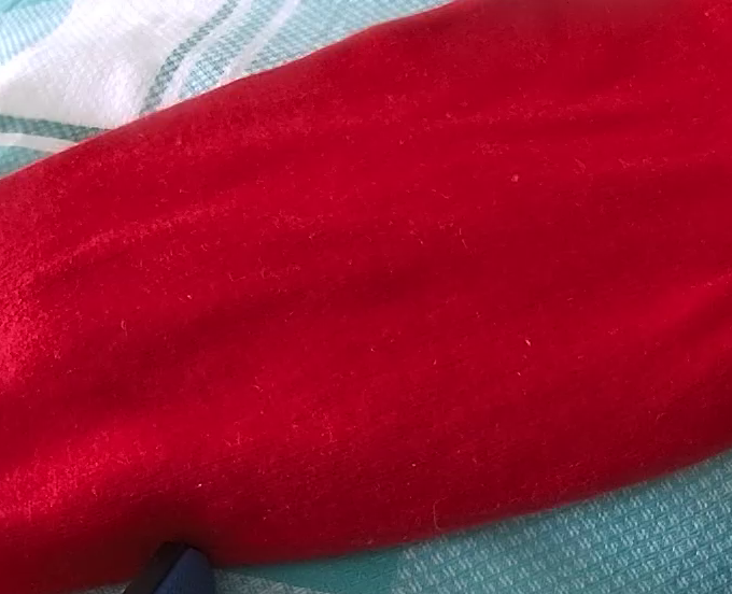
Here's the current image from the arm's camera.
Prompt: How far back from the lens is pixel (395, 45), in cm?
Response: Approximately 14.8cm

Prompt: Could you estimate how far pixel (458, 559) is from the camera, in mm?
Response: Approximately 91mm

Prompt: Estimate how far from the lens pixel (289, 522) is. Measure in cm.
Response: Approximately 9.7cm

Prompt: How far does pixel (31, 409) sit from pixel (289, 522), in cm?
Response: Approximately 5.6cm

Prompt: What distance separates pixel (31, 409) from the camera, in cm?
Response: Approximately 11.3cm

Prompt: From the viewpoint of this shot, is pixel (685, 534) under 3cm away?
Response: No

